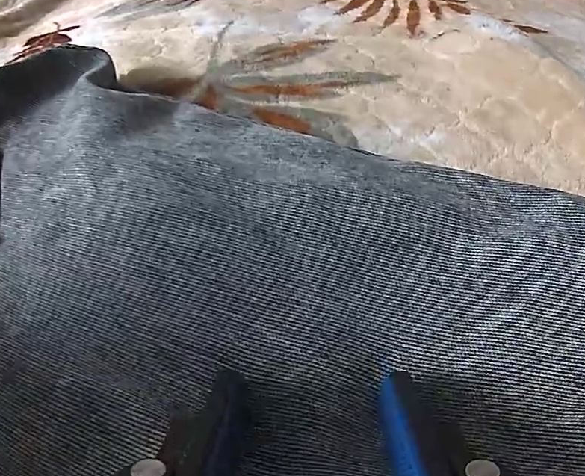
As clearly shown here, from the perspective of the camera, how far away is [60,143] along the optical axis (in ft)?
0.588

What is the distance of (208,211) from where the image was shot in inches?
6.04

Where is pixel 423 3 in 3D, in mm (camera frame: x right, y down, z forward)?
(80, -149, 254)

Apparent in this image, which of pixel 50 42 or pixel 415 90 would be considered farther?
pixel 50 42

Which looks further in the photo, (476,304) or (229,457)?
(476,304)

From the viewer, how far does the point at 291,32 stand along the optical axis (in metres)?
0.264

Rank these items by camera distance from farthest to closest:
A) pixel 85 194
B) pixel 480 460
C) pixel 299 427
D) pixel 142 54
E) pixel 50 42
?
pixel 50 42 → pixel 142 54 → pixel 85 194 → pixel 299 427 → pixel 480 460

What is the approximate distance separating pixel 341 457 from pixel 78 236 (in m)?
0.117

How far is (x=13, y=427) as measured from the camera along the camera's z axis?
4.45 inches

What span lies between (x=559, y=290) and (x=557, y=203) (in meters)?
0.034

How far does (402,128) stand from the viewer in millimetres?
199

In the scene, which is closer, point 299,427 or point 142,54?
point 299,427

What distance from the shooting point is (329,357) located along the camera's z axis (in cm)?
12.2

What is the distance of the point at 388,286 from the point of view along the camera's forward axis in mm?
134

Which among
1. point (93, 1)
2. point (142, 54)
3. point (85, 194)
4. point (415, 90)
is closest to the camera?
point (85, 194)

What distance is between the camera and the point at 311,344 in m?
0.125

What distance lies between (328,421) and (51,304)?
9.9 cm

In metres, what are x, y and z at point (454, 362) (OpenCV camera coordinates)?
(0.045, 0.034, 0.118)

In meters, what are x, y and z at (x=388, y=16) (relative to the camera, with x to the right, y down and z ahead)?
(0.059, -0.142, 0.264)

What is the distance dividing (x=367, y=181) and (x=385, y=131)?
0.172 ft

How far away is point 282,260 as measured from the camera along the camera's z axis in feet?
0.467

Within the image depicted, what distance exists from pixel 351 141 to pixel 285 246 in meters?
0.074

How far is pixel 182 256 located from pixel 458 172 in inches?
4.02
